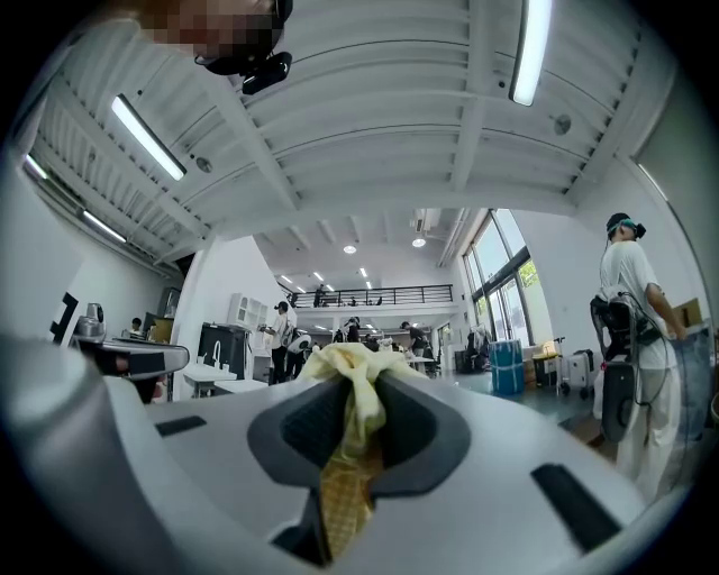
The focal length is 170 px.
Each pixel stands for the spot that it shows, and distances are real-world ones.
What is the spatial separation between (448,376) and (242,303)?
628.7cm

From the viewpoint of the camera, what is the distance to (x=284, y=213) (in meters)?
1.983

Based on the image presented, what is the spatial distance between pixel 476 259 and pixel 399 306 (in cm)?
359.4

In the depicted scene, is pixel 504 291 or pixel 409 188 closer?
pixel 409 188

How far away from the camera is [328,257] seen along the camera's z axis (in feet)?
25.577

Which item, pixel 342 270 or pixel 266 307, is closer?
pixel 266 307

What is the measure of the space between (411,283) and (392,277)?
871mm

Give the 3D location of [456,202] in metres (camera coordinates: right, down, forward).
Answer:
(1.093, -0.981, 1.720)

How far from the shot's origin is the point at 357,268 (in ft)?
24.919

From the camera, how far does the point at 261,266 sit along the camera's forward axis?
14.138ft

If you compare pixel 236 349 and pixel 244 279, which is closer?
pixel 236 349

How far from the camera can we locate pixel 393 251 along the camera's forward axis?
25.147ft

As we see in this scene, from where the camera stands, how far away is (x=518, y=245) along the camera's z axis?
3248mm

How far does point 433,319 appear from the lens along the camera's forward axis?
24.194ft

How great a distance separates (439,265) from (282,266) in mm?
7459

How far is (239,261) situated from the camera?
3.490m

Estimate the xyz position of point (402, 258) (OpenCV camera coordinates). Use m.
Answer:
(1.806, -1.262, 7.545)

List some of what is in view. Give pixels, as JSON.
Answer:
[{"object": "yellow cloth", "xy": [353, 418]}]
